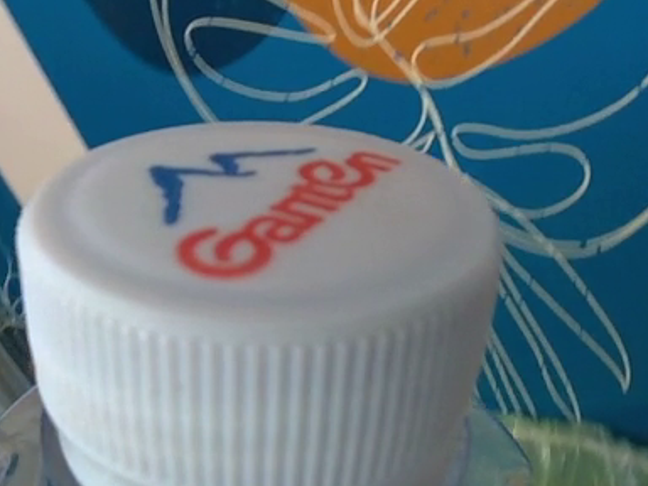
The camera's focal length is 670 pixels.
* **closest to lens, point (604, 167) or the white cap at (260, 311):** The white cap at (260, 311)
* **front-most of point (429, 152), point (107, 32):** Point (429, 152)
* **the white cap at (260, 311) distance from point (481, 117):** 22.6 centimetres
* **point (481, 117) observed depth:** 27.5 centimetres
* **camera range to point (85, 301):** 6.8 centimetres
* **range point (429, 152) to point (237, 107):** 10.1 centimetres
